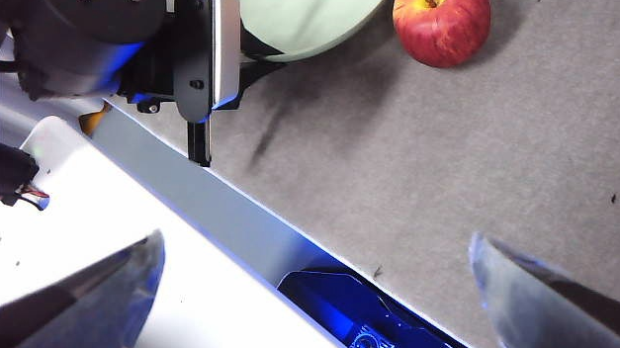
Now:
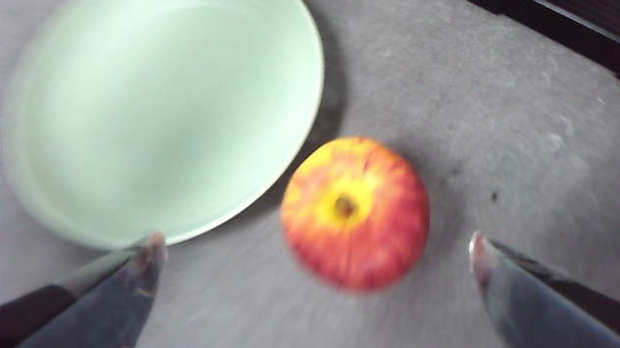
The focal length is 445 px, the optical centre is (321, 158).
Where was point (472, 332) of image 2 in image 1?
[534, 79]
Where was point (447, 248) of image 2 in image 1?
[509, 37]
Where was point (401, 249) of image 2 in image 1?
[469, 9]
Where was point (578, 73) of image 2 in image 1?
out of view
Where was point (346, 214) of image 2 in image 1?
[432, 2]
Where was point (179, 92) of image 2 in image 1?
[311, 0]
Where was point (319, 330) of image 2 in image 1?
[428, 105]
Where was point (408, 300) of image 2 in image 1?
[487, 73]
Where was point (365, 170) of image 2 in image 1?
out of view
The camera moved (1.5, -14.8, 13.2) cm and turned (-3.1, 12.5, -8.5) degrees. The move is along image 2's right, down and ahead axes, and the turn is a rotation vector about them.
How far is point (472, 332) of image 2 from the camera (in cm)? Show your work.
Match in image 1: (534, 79)
Lens distortion: small
With the camera's turn undone = (534, 79) rotated by (3.1, -12.5, 8.5) degrees = (436, 84)
Parallax in y = 84 - 332 = -248 px
Pixels from centre = 84 - 158 = -74 px
Depth = (focal length × move down - pixels from centre × move ahead) / parallax = (445 × (-14.8) - (-74) × 13.2) / (-248) = (-6586 - (-976.8)) / (-248) = -5609.2 / (-248) = 22.6 cm
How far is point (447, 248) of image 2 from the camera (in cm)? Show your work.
Match in image 1: (509, 37)
Lens distortion: small
With the camera's turn undone = (509, 37) rotated by (3.1, -12.5, 8.5) degrees = (421, 41)
Parallax in y = 41 - 248 = -207 px
Pixels from centre = 41 - 158 = -117 px
Depth = (focal length × move down - pixels from centre × move ahead) / parallax = (445 × (-14.8) - (-117) × 13.2) / (-207) = (-6586 - (-1544.4)) / (-207) = -5041.6 / (-207) = 24.4 cm
